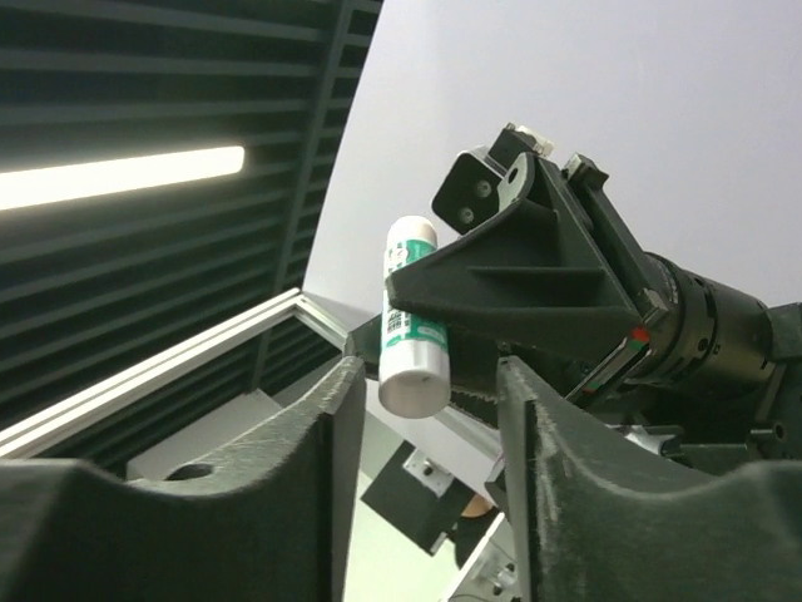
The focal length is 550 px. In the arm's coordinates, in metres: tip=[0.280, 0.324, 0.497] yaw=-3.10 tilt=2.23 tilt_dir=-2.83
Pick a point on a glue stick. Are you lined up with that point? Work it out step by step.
Glue stick: pixel (414, 348)
Spot straight below the gripper: (430, 404)
Gap right in the image: about 0.005 m (as if seen from straight overhead; perspective puts the point's pixel left of the landing spot)
Gap up in the image: about -0.012 m (as if seen from straight overhead; perspective puts the point's pixel above the landing spot)
Image right, in the arm's axes = (cos(yaw), sin(yaw)) = (cos(-3.10), sin(-3.10)) = (-0.999, -0.042)
Image up, in the arm's axes = (-sin(yaw), cos(yaw)) = (0.042, -0.999)
Move = gap right * image right + gap up * image up = 0.005 * (-0.999, -0.042) + (-0.012) * (0.042, -0.999) = (-0.005, 0.012) m
New position = tip + move = (0.280, 0.324) + (-0.005, 0.012) = (0.275, 0.336) m
Length of the move = sqrt((-0.005)^2 + 0.012^2) = 0.013 m
Lined up (within 0.02 m)? 0.013 < 0.02, so yes
